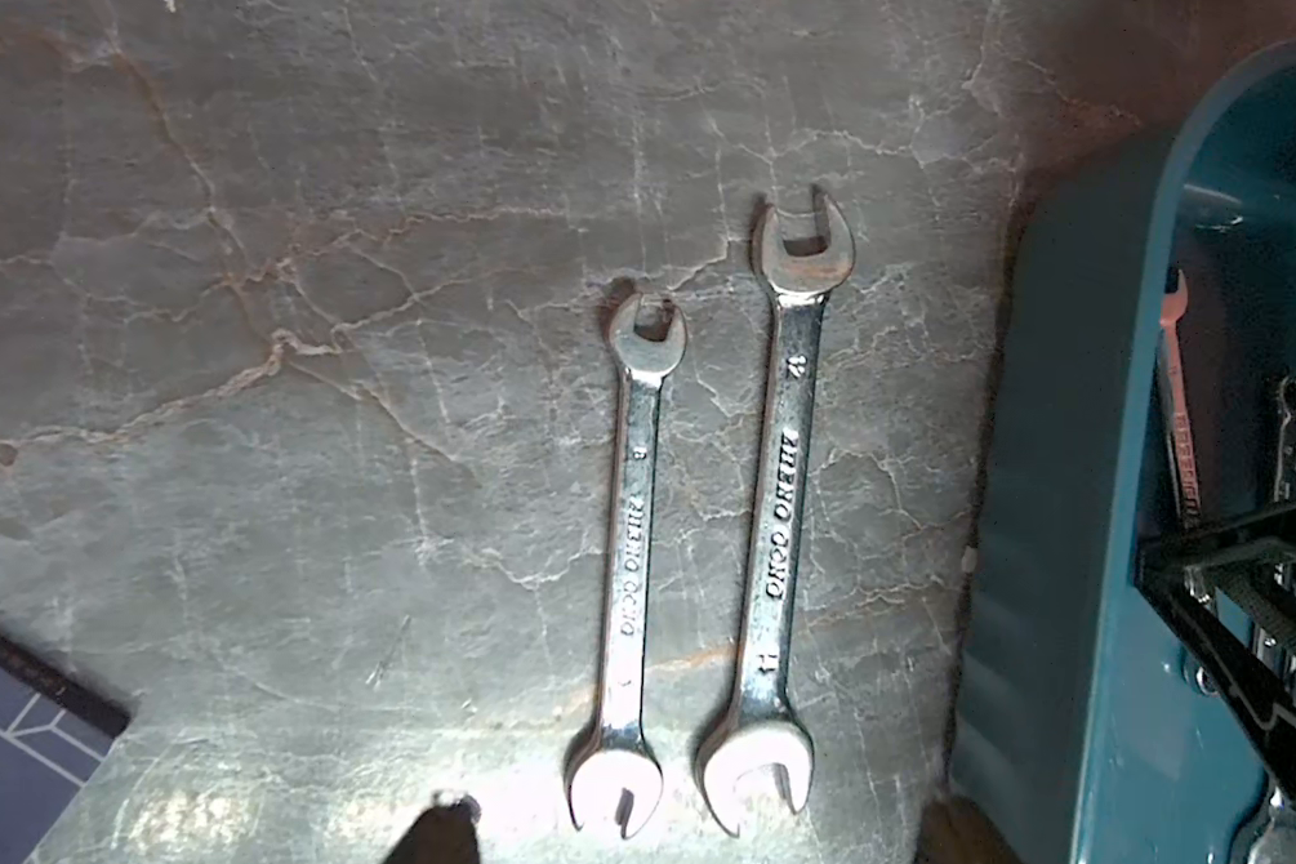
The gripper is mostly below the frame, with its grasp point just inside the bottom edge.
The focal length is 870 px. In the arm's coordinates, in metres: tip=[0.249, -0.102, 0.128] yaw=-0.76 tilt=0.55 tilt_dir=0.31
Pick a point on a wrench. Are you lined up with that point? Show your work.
Wrench: at (617, 779)
Where the gripper would land: (559, 578)
Gap right in the image ≈ 0.013 m
Gap up in the image ≈ -0.046 m
Image right, in the arm's axes = (cos(yaw), sin(yaw)) = (cos(-0.76), sin(-0.76)) = (0.725, -0.689)
Image up, in the arm's axes = (-sin(yaw), cos(yaw)) = (0.689, 0.725)
Move = gap right × image right + gap up × image up = 0.013 × (0.725, -0.689) + (-0.046) × (0.689, 0.725) = (-0.022, -0.042) m
New position = tip + move = (0.249, -0.102) + (-0.022, -0.042) = (0.227, -0.144) m
Distance to move = √((-0.022)² + (-0.042)²) = 0.047 m
Lined up (within 0.02 m)? 0.047 ≥ 0.02, so no
